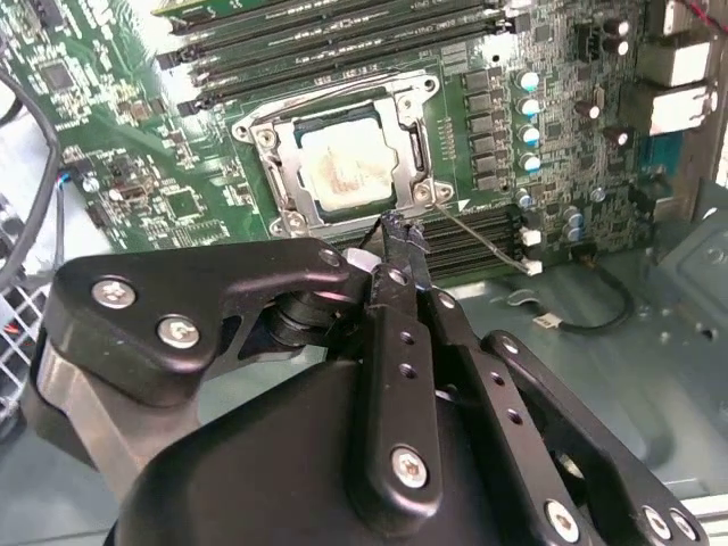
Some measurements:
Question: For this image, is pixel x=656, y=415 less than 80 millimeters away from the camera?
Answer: no

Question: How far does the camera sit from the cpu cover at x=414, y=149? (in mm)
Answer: 224 millimeters

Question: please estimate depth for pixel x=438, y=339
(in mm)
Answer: 108 millimeters

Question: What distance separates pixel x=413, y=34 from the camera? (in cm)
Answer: 20.1 centimeters

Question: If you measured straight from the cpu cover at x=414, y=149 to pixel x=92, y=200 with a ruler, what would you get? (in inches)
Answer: 6.8 inches

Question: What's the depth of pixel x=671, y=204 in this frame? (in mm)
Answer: 221 millimeters

